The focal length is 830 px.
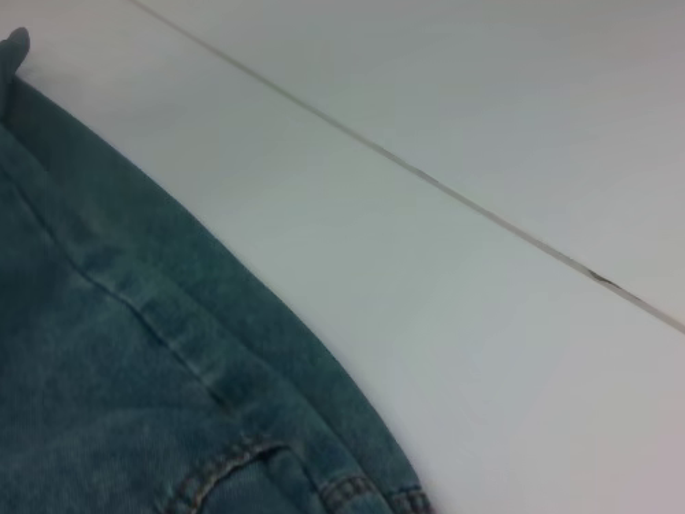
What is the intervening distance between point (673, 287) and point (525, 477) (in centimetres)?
13.7

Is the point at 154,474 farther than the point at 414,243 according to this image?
No

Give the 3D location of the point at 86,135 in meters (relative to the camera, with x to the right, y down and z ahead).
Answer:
(-0.142, -0.068, 0.458)

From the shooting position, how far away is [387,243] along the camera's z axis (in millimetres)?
415

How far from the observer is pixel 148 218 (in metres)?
0.41

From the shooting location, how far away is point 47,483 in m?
0.28

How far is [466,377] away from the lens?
356 mm

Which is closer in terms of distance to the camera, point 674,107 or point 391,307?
point 391,307

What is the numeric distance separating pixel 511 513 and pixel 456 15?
389 mm

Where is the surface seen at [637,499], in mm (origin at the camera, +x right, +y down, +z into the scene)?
(110, 90, 319)

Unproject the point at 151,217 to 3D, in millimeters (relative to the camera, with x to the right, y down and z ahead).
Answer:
(-95, -20, 408)

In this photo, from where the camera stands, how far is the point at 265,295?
0.37 m

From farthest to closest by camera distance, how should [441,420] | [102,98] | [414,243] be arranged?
1. [102,98]
2. [414,243]
3. [441,420]

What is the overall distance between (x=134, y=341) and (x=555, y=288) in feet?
0.64

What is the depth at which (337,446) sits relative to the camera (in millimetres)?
305

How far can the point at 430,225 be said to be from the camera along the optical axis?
42.7cm

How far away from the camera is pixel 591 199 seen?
448 millimetres

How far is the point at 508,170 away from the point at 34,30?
0.33 metres

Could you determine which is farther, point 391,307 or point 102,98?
point 102,98

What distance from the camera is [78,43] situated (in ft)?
1.78

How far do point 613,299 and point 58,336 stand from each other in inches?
9.81

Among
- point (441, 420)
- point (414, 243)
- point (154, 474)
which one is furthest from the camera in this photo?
point (414, 243)

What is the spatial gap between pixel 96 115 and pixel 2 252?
145mm
